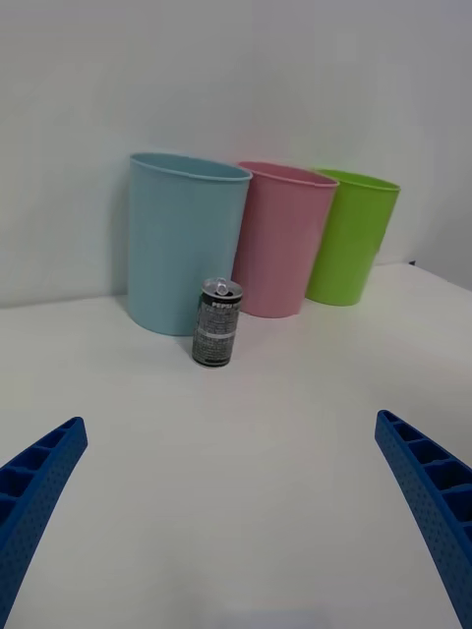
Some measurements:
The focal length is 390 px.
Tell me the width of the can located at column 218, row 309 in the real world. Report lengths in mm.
48 millimetres
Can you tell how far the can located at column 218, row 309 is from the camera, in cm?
45.4 centimetres
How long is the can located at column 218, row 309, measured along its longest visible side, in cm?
11.1 centimetres
